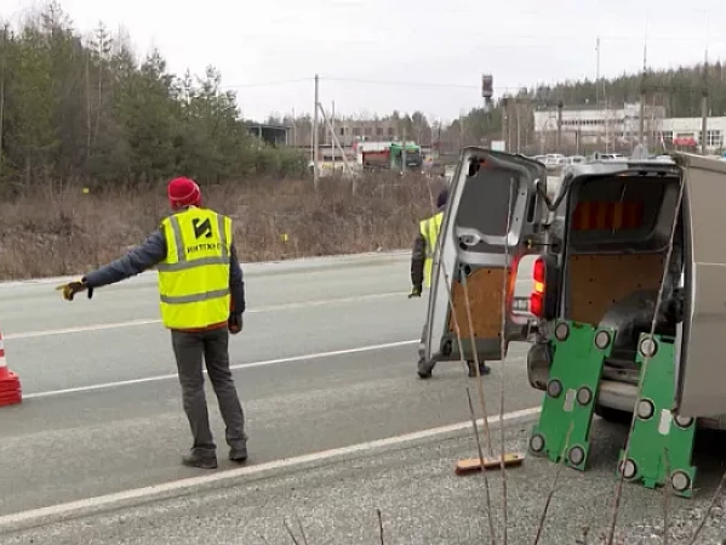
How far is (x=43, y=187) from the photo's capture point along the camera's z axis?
129 feet

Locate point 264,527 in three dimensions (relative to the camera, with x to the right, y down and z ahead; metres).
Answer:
(-0.50, 1.30, 4.37)

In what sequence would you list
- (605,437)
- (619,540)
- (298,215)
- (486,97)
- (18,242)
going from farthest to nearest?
(486,97)
(298,215)
(18,242)
(605,437)
(619,540)

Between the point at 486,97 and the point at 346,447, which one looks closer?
the point at 346,447

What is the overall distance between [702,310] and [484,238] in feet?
6.29

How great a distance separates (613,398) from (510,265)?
1160mm

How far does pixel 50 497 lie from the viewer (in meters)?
4.85

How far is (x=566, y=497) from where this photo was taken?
4.76 meters

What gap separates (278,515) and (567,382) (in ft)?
6.58

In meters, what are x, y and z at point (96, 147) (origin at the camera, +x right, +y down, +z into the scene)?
(-14.66, -6.86, 46.93)

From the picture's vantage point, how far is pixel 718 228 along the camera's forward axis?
173 inches

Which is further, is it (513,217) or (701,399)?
(513,217)

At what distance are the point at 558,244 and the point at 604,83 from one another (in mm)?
45608

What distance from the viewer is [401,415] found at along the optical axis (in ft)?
21.3

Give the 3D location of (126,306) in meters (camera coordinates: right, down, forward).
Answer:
(-3.40, 0.49, 12.28)

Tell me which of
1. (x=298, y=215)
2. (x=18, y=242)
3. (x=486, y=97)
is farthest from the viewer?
(x=486, y=97)

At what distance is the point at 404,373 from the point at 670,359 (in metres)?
3.41

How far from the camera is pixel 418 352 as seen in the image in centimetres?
847

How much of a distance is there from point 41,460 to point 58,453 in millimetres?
154

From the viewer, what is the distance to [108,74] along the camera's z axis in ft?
183

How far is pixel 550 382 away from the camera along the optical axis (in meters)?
5.43

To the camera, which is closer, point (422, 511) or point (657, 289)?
point (422, 511)

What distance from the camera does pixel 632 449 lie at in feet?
16.3
